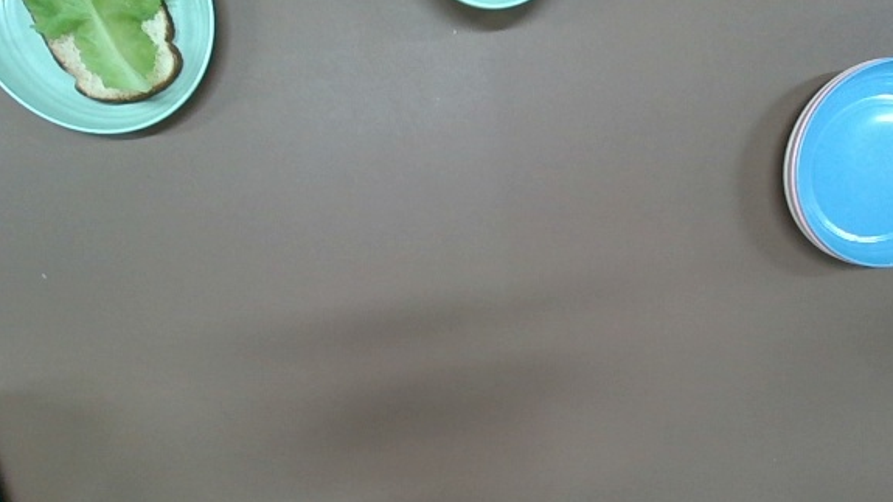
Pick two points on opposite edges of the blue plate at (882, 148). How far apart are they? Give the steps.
Real span ≈ 19.9 cm
Opposite edges: (881, 61), (881, 266)
Span in the image = 266 − 61 = 205 px
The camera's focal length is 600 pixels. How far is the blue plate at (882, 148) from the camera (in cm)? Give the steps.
Depth = focal length × real span / span in the image = 600 × 19.9 / 205 = 58.2 cm
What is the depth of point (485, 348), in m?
0.616
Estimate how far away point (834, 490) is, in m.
0.692
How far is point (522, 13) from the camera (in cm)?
55.1
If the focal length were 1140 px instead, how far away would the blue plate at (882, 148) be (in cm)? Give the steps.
Depth = focal length × real span / span in the image = 1140 × 19.9 / 205 = 110.7 cm
